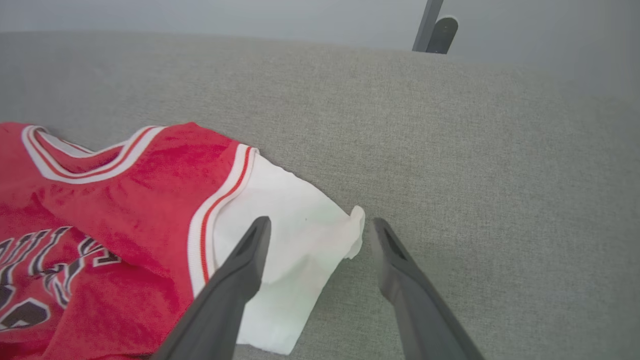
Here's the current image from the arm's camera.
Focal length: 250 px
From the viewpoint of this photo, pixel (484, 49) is 53.4cm away.
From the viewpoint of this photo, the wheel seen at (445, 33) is 52.0cm away.
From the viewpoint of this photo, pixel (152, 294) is 15.3cm away.
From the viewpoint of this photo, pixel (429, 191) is 20.7cm away.
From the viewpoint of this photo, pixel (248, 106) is 25.2cm away.
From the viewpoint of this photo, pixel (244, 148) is 21.3cm away.
